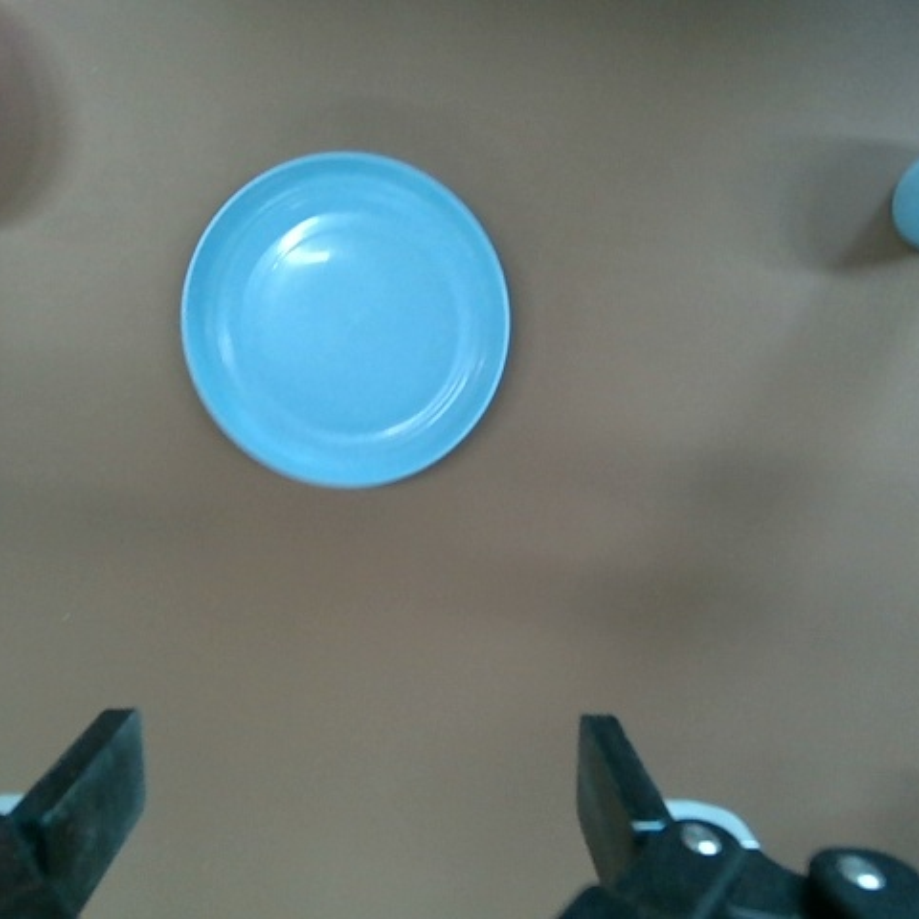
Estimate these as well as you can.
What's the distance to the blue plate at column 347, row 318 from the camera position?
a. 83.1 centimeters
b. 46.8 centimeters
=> b. 46.8 centimeters
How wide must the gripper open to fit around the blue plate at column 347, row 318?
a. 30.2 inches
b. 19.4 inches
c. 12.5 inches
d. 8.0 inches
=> d. 8.0 inches
